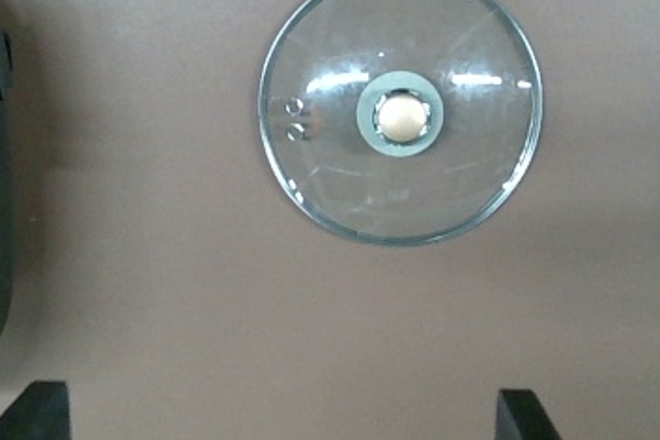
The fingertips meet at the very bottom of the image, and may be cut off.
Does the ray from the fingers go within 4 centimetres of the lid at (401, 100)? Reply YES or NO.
NO

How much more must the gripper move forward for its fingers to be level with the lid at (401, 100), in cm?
approximately 41 centimetres

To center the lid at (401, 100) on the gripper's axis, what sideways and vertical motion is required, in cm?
right: 7 centimetres, then up: 7 centimetres

